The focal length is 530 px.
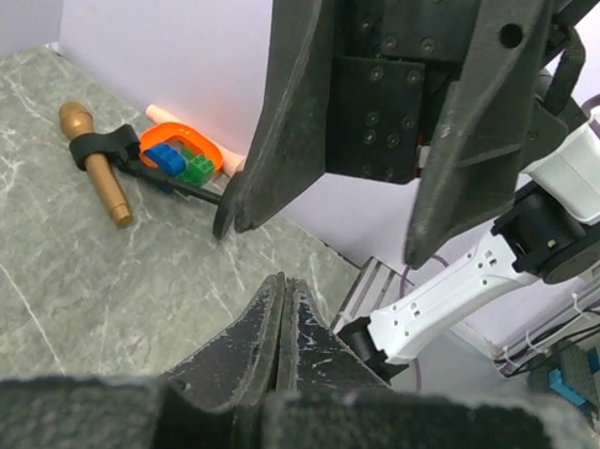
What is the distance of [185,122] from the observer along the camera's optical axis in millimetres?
971

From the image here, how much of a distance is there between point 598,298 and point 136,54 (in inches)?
33.68

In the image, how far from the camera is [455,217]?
16.6 centimetres

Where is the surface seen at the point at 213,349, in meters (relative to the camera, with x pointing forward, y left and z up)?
(0.093, 0.015, -0.022)

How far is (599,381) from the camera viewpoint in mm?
918

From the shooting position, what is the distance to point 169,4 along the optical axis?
2.823 ft

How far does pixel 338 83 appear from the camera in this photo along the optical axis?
0.22 m

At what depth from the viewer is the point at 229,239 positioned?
84.9 cm

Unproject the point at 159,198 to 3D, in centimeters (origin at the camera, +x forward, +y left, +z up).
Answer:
(84.0, 22.0, 4.1)

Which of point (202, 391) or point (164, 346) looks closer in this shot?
point (202, 391)

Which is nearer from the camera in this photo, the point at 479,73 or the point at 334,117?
the point at 479,73

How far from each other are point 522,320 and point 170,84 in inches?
29.10

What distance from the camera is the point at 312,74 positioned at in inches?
7.42

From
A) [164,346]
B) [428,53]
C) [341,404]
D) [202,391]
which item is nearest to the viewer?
[341,404]

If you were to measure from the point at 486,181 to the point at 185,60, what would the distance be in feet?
2.64

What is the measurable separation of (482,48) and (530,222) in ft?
1.32

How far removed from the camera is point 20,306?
635 millimetres

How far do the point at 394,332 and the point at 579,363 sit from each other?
20.33 inches

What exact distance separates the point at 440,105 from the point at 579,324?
29.49 inches

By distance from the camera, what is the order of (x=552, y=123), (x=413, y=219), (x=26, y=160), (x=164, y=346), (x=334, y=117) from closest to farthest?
(x=413, y=219)
(x=334, y=117)
(x=552, y=123)
(x=164, y=346)
(x=26, y=160)

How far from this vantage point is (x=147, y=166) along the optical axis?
2.680 feet

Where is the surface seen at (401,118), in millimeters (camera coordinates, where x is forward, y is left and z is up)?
(212, -41, 42)
